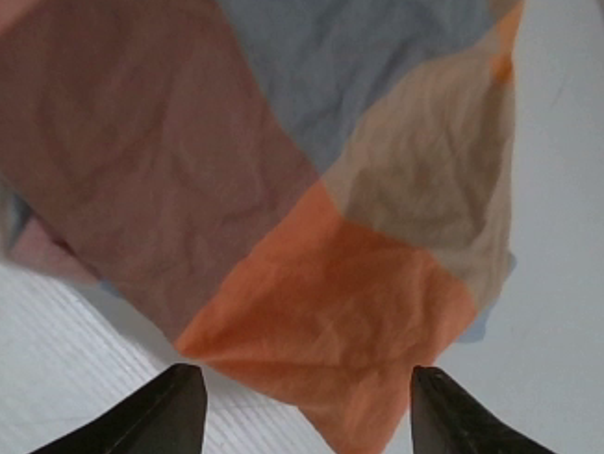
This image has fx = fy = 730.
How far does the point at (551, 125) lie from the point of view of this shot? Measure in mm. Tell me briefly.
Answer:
The point at (551, 125) sits 403 mm from the camera.
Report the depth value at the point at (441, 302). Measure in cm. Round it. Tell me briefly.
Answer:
In camera coordinates, the point at (441, 302) has a depth of 26 cm.
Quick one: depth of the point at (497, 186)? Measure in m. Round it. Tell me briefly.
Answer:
The depth of the point at (497, 186) is 0.29 m.
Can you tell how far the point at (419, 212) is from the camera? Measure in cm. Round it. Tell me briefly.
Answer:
The point at (419, 212) lies at roughly 28 cm from the camera.
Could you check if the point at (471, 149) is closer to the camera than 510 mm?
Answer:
yes
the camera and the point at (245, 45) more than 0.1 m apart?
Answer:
yes
